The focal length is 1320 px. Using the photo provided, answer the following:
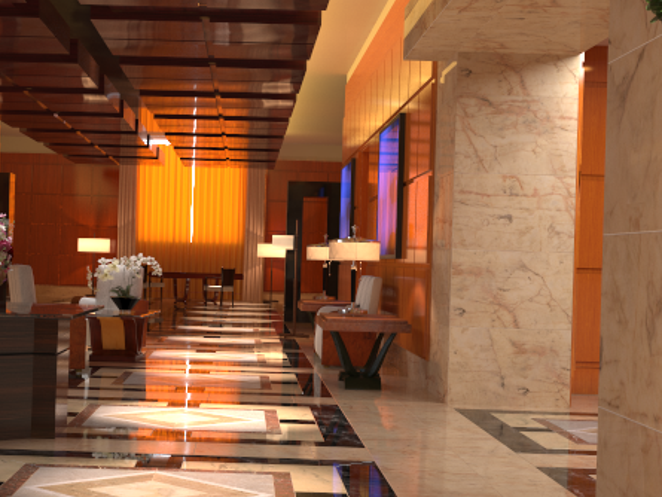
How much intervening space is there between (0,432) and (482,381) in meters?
4.27

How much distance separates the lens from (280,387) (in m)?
11.1

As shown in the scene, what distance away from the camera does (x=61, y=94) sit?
58.9 feet

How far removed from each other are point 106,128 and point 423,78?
11.7 m

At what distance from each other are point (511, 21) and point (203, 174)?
1024 inches

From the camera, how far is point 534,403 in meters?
10.4

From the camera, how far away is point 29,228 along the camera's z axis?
34.4m

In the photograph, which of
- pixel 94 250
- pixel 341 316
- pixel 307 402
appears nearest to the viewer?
pixel 307 402

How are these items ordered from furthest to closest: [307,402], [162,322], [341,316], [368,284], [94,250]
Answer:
[94,250]
[162,322]
[368,284]
[341,316]
[307,402]

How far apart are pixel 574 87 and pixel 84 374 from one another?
4906 mm

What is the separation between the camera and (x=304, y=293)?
34941 mm

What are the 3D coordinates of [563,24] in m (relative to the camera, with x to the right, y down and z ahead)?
(1.57, -1.52, 9.13)

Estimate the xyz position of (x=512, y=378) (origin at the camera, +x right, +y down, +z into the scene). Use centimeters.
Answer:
(139, 101, 1036)

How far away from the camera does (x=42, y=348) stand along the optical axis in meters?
7.51

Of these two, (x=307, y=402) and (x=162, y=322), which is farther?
(x=162, y=322)

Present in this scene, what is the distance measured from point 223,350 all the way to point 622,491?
11311 millimetres

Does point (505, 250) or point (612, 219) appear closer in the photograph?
point (612, 219)

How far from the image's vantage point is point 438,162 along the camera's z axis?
1120 centimetres

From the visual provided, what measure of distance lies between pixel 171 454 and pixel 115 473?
74 cm

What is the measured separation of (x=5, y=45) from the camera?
13.8m

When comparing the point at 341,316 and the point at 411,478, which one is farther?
the point at 341,316

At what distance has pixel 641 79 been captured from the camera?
4.30m

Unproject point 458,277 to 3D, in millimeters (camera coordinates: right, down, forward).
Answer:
(983, 225, 10334)
